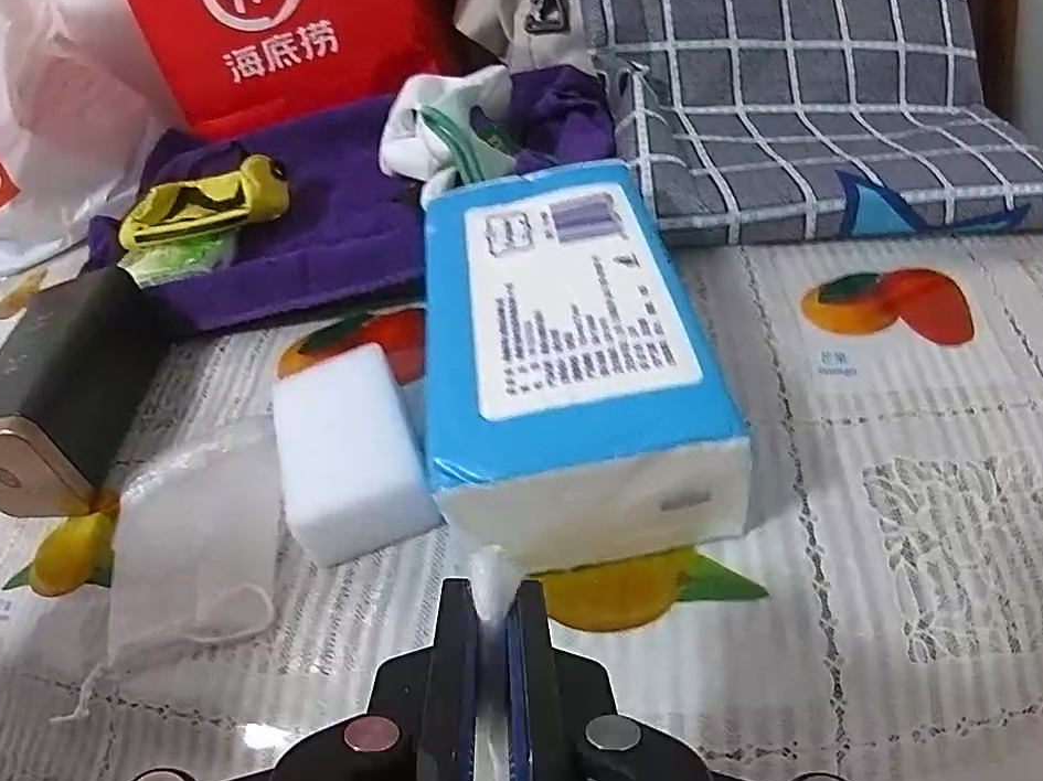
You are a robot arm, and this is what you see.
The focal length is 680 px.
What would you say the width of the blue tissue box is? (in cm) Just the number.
8.5
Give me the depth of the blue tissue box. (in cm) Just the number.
18.2
